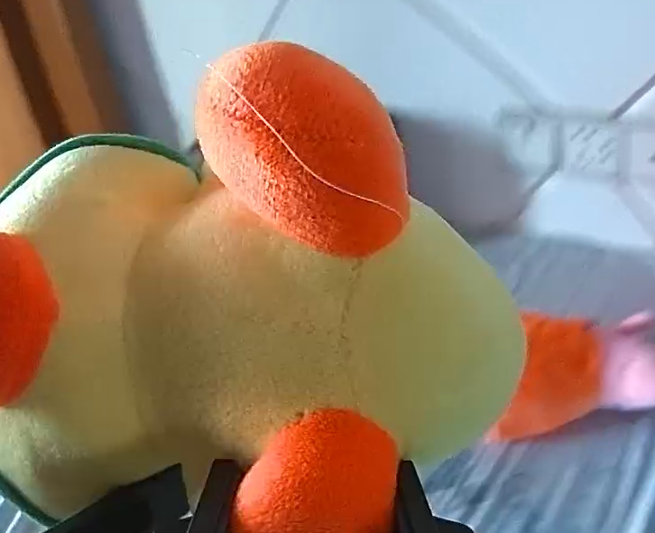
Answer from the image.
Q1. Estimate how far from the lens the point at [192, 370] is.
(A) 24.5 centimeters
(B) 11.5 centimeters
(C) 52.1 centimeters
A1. (B)

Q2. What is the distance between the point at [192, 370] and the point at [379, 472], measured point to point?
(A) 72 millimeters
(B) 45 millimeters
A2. (B)

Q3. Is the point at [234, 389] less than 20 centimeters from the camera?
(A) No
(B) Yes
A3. (B)

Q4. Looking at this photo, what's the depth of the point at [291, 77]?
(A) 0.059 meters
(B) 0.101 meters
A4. (B)

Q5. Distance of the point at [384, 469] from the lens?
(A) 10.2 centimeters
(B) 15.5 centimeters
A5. (A)

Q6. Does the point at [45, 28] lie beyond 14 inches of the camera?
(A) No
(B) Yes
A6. (B)

